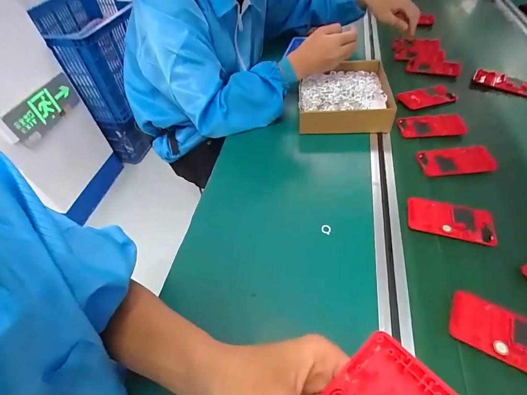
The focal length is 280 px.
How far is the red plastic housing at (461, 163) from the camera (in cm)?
52.0
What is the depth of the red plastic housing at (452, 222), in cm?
43.9
